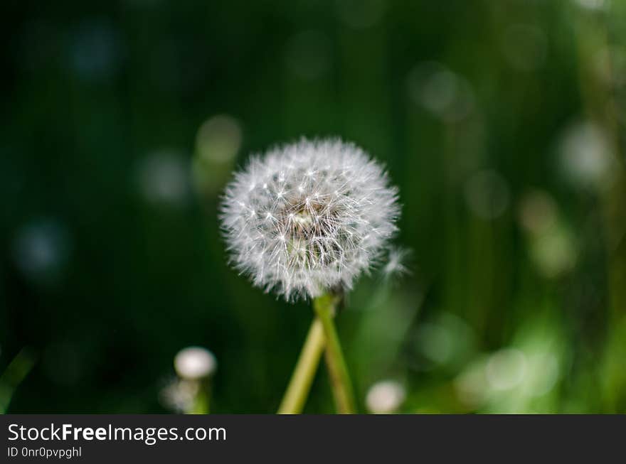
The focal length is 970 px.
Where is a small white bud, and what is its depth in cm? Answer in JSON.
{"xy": [195, 363], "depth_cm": 28.0}
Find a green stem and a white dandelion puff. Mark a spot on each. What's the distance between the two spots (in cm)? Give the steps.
Green stem: at (334, 354), depth ≈ 24.3 cm
White dandelion puff: at (308, 217), depth ≈ 24.7 cm
Offset across the image ≈ 3.5 cm
Depth offset = 24.7 - 24.3 = 0.4 cm
Straight-line distance = sqrt(offset across the image^2 + depth offset^2) = sqrt(3.5^2 + 0.4^2) = 3.5 cm
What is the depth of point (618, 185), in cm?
36.3
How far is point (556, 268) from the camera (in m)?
0.376
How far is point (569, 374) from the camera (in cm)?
33.8
